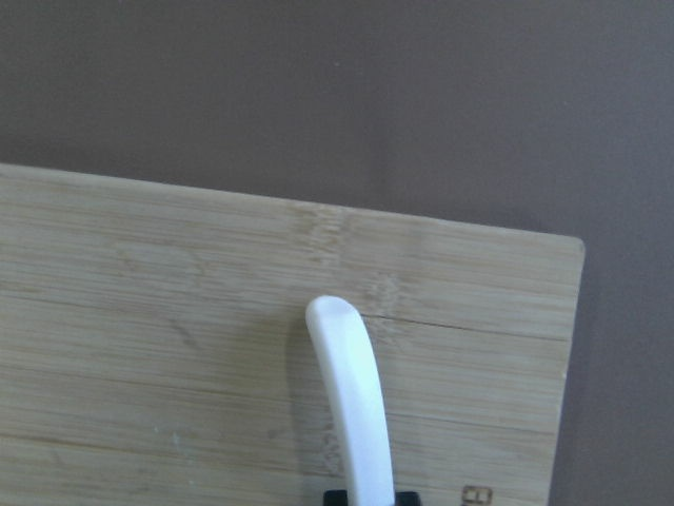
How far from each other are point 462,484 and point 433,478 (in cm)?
1.0

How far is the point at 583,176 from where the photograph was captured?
17.0 cm

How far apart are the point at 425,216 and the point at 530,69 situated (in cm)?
6.2

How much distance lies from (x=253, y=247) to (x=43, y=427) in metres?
0.089

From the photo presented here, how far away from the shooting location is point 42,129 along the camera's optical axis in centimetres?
16.7

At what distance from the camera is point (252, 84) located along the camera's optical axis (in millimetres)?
168

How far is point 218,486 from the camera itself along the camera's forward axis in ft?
0.524

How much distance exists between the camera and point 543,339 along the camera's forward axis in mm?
159

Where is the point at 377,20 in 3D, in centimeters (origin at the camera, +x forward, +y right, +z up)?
(16.8, 1.4, 8.1)

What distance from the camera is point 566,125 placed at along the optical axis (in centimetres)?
17.0

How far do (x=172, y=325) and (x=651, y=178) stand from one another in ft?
0.559

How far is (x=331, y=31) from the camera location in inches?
6.60

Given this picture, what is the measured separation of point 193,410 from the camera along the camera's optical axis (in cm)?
15.9

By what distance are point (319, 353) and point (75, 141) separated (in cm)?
11.1

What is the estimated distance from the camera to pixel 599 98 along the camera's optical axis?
0.170 m

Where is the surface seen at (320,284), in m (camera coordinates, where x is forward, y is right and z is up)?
(0.157, -0.005, -0.009)

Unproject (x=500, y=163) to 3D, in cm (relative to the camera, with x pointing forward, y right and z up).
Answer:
(17.0, 5.6, 3.2)

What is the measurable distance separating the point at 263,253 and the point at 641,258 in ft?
0.428
